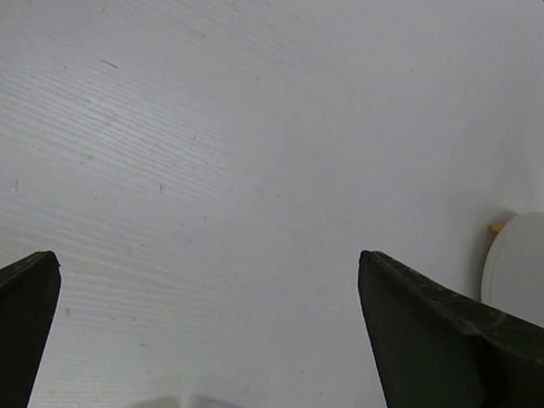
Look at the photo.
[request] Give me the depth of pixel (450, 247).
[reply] Close to 53.0cm.
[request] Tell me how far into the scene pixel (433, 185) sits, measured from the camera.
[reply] Depth: 50.0cm.
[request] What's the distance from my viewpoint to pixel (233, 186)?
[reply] 35.3cm, roughly.
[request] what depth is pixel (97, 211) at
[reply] About 29.3cm.
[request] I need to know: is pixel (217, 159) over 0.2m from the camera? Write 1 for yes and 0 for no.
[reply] 1
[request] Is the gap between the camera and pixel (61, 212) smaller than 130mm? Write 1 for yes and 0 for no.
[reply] 0
